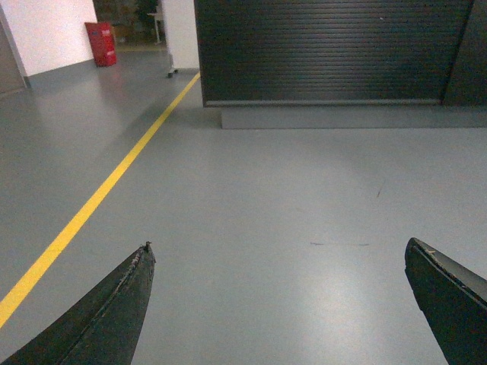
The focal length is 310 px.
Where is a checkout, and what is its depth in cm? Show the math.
Location: (327, 49)
Edges: (198, 50), (454, 50)
Size in pixels = 454 - 198 = 256 px
Real size ≈ 125.6 cm
Distance from the camera = focal length · real size / size in pixels = 310 · 125.6 / 256 = 152.1 cm
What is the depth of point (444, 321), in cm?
8.2
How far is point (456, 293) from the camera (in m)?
0.08
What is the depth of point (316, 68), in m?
1.56
